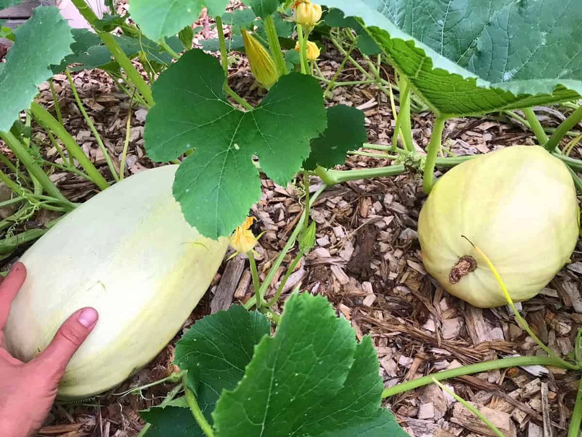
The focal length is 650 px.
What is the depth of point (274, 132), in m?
0.58
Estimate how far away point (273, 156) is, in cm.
57.8
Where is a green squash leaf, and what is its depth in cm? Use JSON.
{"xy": [227, 139], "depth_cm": 59.0}
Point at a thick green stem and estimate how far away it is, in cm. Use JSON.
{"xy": [471, 370], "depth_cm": 68.0}
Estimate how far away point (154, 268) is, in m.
0.69
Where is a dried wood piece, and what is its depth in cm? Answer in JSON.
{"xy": [228, 283], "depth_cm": 78.1}
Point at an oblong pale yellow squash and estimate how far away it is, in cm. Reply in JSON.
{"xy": [114, 280], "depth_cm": 67.4}
